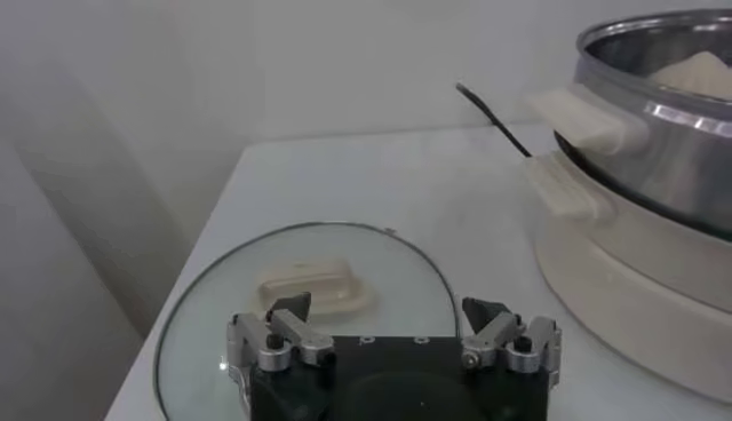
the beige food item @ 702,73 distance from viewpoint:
318 mm.
